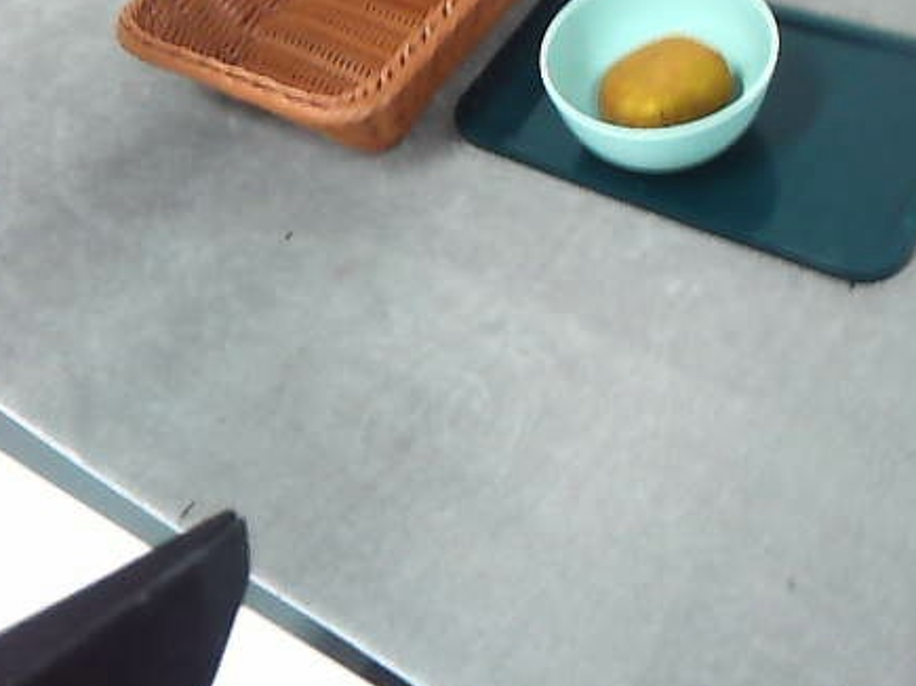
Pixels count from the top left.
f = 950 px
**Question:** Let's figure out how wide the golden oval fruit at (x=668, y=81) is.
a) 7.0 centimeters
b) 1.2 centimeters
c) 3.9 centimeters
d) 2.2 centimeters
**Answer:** a

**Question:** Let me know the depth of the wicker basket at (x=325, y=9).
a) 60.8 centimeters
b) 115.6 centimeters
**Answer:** a

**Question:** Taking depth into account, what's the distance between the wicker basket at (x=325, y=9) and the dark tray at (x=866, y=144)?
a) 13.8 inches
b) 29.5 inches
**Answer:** a

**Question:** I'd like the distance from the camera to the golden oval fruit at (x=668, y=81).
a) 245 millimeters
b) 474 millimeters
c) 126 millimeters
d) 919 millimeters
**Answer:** b

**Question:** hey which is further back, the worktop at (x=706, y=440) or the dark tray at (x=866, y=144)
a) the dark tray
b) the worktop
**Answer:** a

